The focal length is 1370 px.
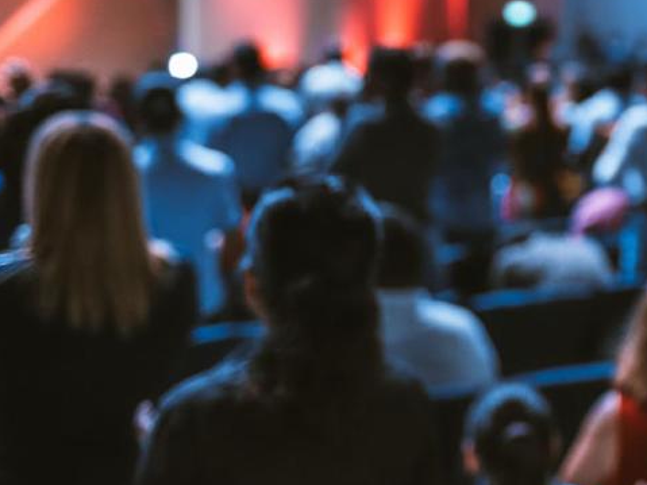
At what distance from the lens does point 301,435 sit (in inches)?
63.4

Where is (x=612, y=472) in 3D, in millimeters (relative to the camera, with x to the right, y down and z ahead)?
(569, 452, 2683)

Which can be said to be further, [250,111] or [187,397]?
[250,111]

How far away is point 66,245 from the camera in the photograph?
201cm

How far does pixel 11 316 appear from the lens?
1.94 meters

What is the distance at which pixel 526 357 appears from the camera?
4339 millimetres

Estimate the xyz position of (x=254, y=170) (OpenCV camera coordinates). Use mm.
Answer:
(-289, -301, 5760)

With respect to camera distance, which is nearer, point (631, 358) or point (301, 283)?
point (301, 283)

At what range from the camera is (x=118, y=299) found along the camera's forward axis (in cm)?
204

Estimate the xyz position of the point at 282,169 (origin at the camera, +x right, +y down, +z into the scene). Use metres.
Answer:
(-0.17, -0.31, 5.85)

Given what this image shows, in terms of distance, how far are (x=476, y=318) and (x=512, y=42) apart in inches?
633

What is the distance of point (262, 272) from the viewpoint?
1624mm

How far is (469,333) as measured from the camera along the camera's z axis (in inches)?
129

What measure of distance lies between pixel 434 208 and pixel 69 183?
3466 mm

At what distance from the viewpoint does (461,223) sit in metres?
5.42

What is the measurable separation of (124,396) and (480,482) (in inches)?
37.1

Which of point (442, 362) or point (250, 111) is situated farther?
point (250, 111)

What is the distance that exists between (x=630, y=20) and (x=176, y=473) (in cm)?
2003

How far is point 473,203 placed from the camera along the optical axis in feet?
17.8

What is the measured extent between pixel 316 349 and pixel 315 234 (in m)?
0.13

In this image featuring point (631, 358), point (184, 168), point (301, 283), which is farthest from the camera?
point (184, 168)

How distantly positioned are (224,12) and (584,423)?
11505mm

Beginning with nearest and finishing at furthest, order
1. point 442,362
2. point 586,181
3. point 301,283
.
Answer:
point 301,283, point 442,362, point 586,181
